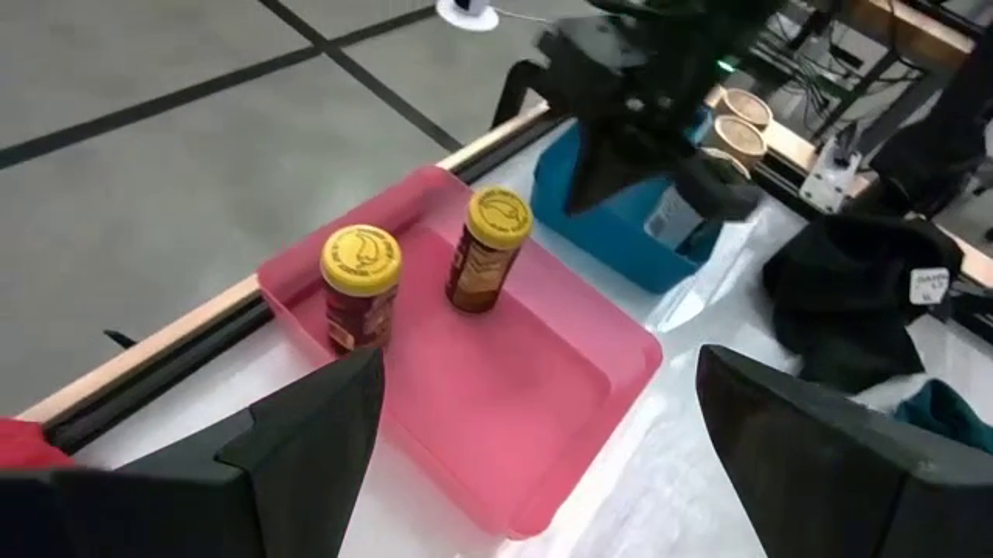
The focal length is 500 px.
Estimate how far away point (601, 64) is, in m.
0.250
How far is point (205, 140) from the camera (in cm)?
161.3
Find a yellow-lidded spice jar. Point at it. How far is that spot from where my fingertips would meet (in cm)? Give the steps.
Where the fingertips would meet: pixel (546, 371), depth ≈ 11.0 cm
Yellow-lidded spice jar: pixel (360, 254), depth ≈ 31.4 cm
Forward = object depth - fingertip depth = 31.4 - 11.0 = 20.4 cm
Right of the fingertips ≈ -9.7 cm
Down from the fingertips ≈ -3.7 cm
Distance = √(forward² + right² + down²) = √(20.4² + (-9.7)² + (-3.7)²) = 22.9 cm
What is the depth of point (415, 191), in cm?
44.3
